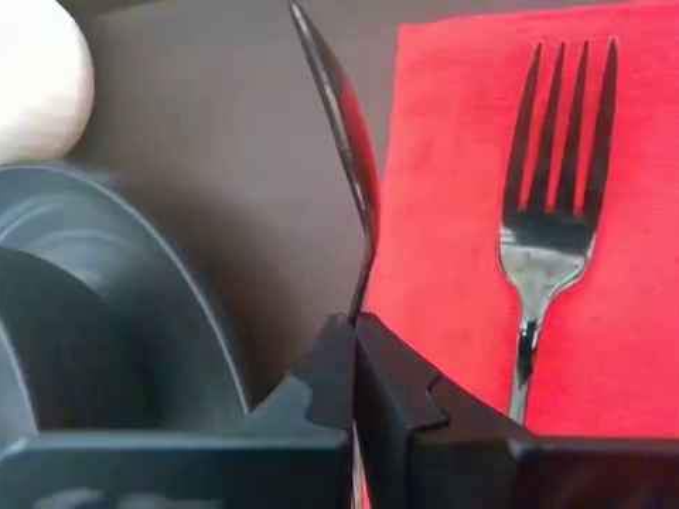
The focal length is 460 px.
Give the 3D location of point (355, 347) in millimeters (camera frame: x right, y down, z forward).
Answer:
(3, 16, 81)

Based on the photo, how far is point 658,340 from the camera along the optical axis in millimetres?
127

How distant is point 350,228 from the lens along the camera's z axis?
6.45 inches

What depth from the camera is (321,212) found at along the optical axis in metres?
0.167

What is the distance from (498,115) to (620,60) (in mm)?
33

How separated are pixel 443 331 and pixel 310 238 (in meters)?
0.058

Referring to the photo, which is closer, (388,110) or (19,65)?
(388,110)

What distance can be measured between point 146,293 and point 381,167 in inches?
4.49

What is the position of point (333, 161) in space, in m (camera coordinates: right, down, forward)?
(-0.003, -0.033, 0.164)

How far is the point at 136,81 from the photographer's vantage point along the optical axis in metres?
0.198

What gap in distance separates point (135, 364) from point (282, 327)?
0.062 m

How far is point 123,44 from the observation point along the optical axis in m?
0.199

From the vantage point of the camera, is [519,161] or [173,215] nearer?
[519,161]

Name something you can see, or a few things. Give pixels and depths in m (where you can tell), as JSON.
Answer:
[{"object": "fork", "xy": [555, 212], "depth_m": 0.135}, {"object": "red napkin", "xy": [652, 325], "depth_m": 0.127}, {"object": "spoon", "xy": [341, 127]}]

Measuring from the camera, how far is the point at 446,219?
0.148 metres

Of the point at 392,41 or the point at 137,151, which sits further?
the point at 137,151

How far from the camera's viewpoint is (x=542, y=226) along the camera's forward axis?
13.7 cm

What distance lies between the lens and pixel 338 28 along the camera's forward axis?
158mm
